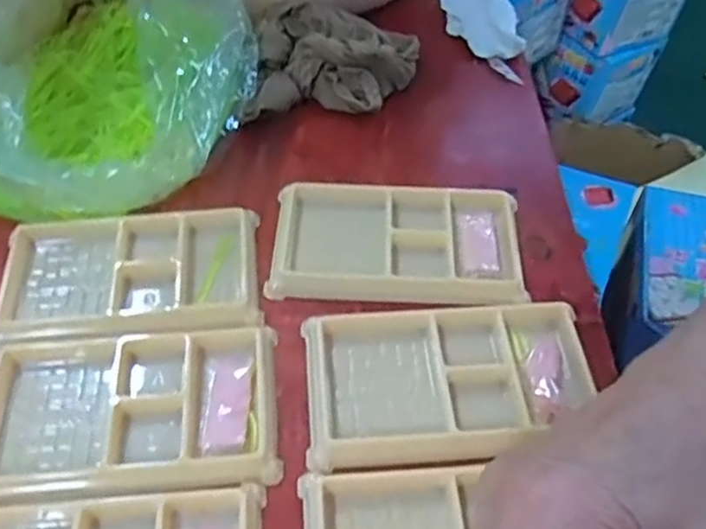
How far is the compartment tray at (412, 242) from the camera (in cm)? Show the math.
Endpoints: (274, 242), (519, 249)
Actual span ~ 13.6 cm
Span in the image = sqrt((519 - 274)**2 + (249 - 242)**2) = 245 px
Focal length ~ 680 px
Distance from the camera = focal length * actual span / span in the image = 680 * 13.6 / 245 = 37.7 cm
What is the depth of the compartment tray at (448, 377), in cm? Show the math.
Endpoints: (307, 395), (591, 377)
Actual span ~ 13.6 cm
Span in the image = sqrt((591 - 307)**2 + (395 - 377)**2) = 285 px
Distance from the camera = focal length * actual span / span in the image = 680 * 13.6 / 285 = 32.4 cm
